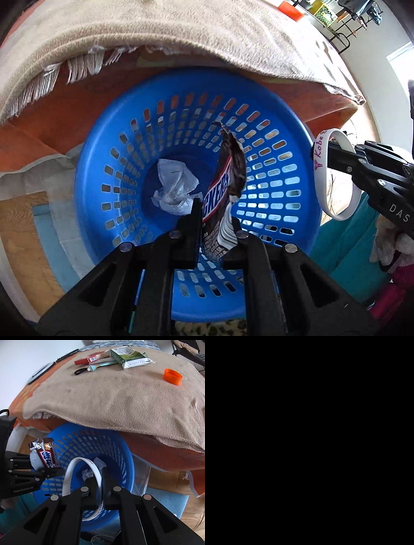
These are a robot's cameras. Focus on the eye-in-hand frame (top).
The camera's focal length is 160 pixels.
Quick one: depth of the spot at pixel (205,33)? ~2.9 inches.
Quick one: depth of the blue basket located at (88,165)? ~3.6 inches.
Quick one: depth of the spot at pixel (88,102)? ~4.3 inches.
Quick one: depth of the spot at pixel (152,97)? ~5.2 inches.
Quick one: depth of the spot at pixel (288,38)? ~4.6 inches.
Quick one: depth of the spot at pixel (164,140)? ~10.0 inches.
